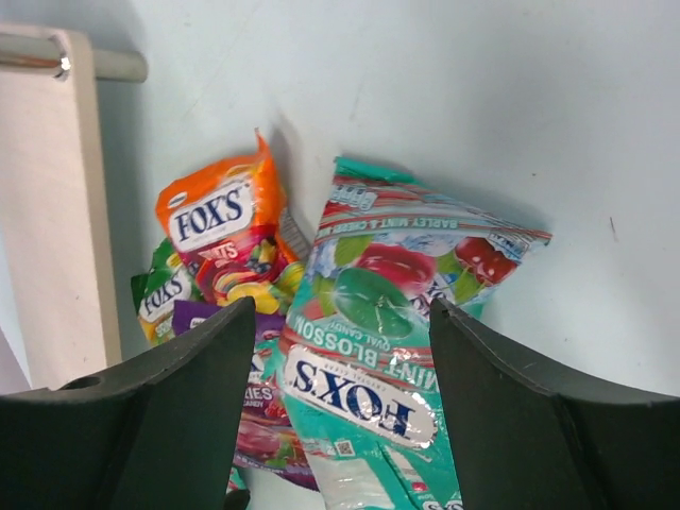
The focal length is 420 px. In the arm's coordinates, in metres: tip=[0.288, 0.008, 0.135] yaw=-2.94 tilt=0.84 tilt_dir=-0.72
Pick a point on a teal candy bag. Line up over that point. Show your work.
Teal candy bag: pixel (397, 244)
Where the gripper would land: (423, 260)
Error right in the image ≈ -0.016 m
Error up in the image ≈ 0.005 m
Image right, in the arm's axes = (cos(yaw), sin(yaw)) = (cos(-2.94), sin(-2.94)) = (-0.980, -0.200)
Image up, in the arm's axes = (-sin(yaw), cos(yaw)) = (0.200, -0.980)
Move = error right * image right + error up * image up = -0.016 * (-0.980, -0.200) + 0.005 * (0.200, -0.980) = (0.017, -0.002) m
New position = tip + move = (0.288, 0.008) + (0.017, -0.002) = (0.305, 0.006) m
Distance to move = sqrt(0.017^2 + (-0.002)^2) = 0.017 m
Lined up to begin with (within 0.02 m)? 0.017 < 0.02, so yes
